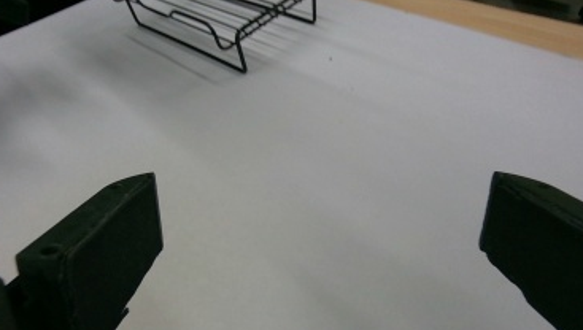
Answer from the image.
Operator: Which lies at the greater depth: the spot at pixel (343, 249) or the spot at pixel (42, 238)?
Robot: the spot at pixel (343, 249)
Operator: Which lies at the greater depth: the spot at pixel (161, 65) or the spot at pixel (393, 97)?
Robot: the spot at pixel (161, 65)
Operator: Which lies at the greater depth: the spot at pixel (207, 46) or the spot at pixel (450, 216)?
Robot: the spot at pixel (207, 46)
Operator: What is the distance between the camera and the spot at pixel (536, 145)? Round it. Say it as you would aloud.
Robot: twenty-four centimetres
Operator: How long would a straight line from the spot at pixel (343, 249) to the spot at pixel (450, 216) be? Round it. Say it as you would aloud.
Robot: seven centimetres
